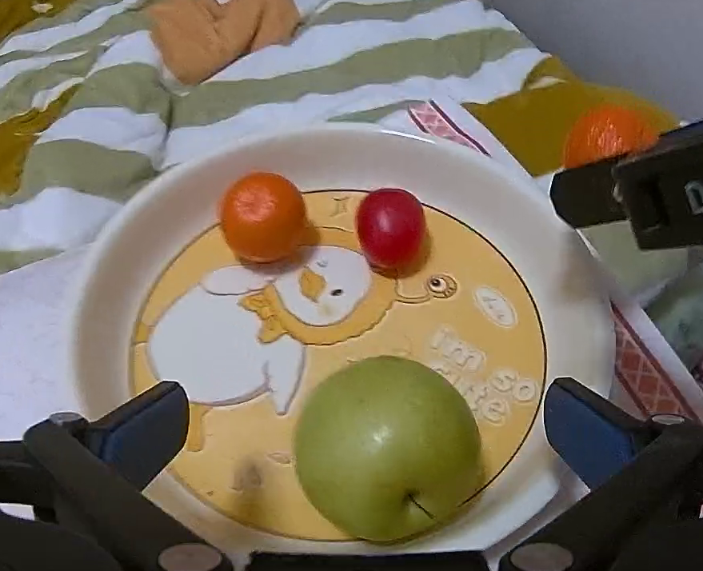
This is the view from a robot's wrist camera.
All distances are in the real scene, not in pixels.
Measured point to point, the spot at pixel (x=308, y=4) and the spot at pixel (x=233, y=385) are 710 millimeters apart.
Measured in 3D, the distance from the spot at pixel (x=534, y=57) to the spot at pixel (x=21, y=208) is 589 millimeters.
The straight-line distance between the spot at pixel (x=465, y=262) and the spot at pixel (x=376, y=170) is 61 millimeters.
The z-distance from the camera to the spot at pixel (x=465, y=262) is 252 millimeters.
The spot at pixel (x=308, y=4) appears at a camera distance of 780 millimeters.
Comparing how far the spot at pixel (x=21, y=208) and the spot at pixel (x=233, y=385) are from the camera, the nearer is the spot at pixel (x=233, y=385).
